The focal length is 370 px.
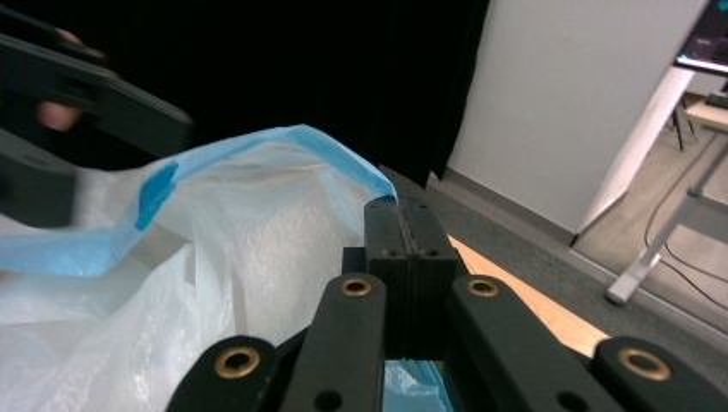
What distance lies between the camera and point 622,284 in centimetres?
147.7

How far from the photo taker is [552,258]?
1.633 meters

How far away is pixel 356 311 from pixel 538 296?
0.502m

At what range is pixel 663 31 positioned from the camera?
1.291m

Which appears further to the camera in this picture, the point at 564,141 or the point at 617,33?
the point at 564,141

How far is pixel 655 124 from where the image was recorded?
1.713 metres

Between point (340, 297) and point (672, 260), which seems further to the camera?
point (672, 260)

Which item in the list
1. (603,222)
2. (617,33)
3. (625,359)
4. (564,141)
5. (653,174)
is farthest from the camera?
(653,174)

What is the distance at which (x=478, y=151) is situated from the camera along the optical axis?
75.78 inches

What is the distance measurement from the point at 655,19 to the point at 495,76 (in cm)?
60.0

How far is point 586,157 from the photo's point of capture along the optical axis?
5.161 ft

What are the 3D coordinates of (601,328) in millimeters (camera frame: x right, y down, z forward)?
(847, 438, 1315)

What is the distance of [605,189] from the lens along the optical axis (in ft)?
5.409

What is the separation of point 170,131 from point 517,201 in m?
1.889

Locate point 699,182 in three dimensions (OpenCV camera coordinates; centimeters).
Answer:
(127.2, -8.5, 140.2)

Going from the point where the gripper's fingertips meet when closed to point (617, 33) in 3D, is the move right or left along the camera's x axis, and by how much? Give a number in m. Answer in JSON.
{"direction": "right", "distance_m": 0.934}

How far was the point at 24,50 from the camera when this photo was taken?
0.149 metres

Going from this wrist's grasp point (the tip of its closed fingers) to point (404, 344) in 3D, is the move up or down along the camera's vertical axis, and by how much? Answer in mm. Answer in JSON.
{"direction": "down", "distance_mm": 25}

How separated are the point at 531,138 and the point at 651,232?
864 mm

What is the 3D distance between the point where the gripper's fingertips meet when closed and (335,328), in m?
0.055

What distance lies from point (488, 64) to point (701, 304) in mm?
1338

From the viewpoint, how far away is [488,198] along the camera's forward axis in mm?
1966

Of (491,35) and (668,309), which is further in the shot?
(491,35)

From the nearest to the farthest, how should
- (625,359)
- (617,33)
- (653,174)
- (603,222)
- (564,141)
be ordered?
(625,359)
(617,33)
(564,141)
(603,222)
(653,174)

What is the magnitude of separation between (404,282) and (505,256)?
164.7cm

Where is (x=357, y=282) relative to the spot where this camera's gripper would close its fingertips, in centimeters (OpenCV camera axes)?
(-1.0, 0.9, -3.9)

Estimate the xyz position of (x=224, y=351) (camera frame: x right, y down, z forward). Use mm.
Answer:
(-22, 23, 58)
